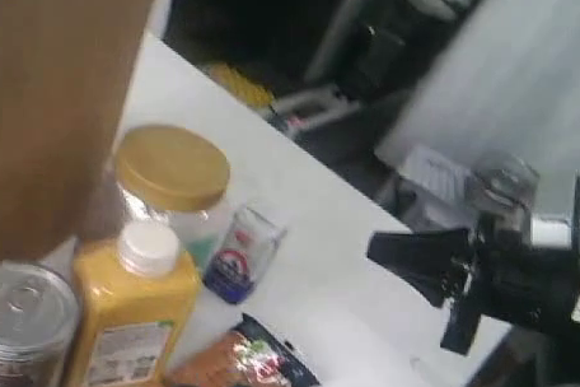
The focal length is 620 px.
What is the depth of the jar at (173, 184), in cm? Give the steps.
Real span ≈ 11.3 cm
Edges: (118, 145), (228, 223)
Span in pixels = √((228 − 118)² + (223 − 145)²) = 135 px
Depth = focal length × real span ÷ span in pixels = 620 × 11.3 ÷ 135 = 51.9 cm
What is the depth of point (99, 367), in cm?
46.5
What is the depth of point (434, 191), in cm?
216.7
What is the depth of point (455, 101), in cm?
213.2
